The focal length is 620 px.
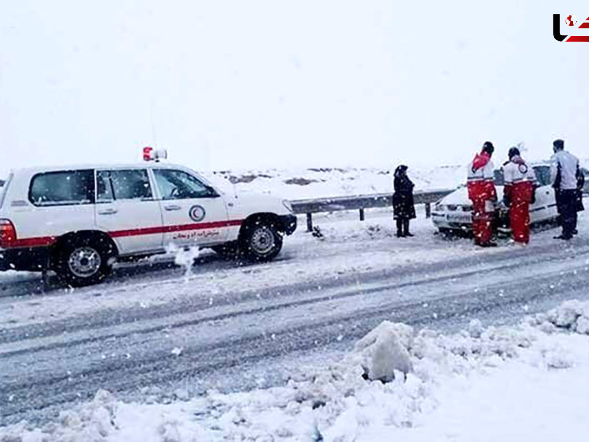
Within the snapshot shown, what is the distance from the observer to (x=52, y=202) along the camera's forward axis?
9278mm

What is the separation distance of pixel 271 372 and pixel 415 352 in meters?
1.25

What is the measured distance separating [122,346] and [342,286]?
11.4 feet

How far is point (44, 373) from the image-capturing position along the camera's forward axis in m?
5.61

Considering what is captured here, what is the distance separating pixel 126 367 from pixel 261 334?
1489mm

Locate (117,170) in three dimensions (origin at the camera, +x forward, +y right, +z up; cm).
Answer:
(992, -282, 80)

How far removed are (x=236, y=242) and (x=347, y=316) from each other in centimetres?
421

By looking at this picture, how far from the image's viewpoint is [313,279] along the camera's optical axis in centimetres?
941

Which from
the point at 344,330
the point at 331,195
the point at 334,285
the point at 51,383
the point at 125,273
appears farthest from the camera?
the point at 331,195

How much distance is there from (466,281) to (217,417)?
17.5 feet

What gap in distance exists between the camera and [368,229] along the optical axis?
582 inches

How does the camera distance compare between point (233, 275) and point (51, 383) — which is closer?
point (51, 383)

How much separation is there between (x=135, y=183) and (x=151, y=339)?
4065 mm

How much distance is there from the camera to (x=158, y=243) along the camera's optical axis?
1007 centimetres

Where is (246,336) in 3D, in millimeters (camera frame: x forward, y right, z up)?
(6484, -501, -1207)

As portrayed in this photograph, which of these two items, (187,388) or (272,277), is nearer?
(187,388)

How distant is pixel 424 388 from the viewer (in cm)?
438

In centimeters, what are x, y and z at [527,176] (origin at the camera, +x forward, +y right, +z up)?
(1173, 444, 85)

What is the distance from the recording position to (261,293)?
8.57 meters

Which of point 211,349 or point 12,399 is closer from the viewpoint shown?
point 12,399

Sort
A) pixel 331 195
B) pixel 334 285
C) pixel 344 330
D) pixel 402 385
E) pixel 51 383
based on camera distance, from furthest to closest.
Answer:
pixel 331 195 > pixel 334 285 > pixel 344 330 > pixel 51 383 > pixel 402 385

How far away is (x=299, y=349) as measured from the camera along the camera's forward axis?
5.91 m

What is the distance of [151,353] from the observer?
6017mm
